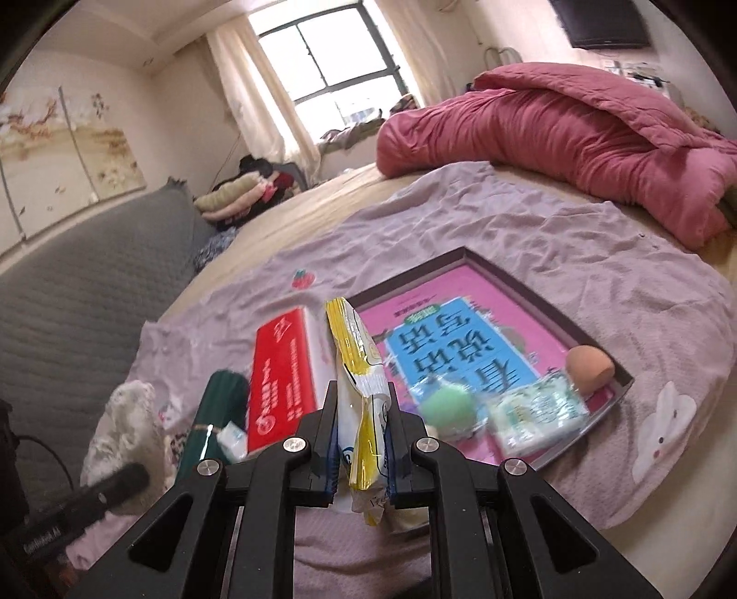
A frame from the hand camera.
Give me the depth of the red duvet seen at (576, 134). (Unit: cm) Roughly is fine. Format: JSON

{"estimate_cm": 37}

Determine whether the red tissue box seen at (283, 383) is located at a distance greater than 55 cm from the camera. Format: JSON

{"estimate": false}

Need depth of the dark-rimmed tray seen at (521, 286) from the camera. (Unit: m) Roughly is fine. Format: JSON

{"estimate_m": 0.29}

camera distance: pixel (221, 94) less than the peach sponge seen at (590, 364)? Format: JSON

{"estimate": false}

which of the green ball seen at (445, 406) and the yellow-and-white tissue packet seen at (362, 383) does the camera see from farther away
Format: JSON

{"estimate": "green ball"}

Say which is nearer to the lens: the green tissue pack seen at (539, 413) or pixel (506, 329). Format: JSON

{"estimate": "green tissue pack seen at (539, 413)"}

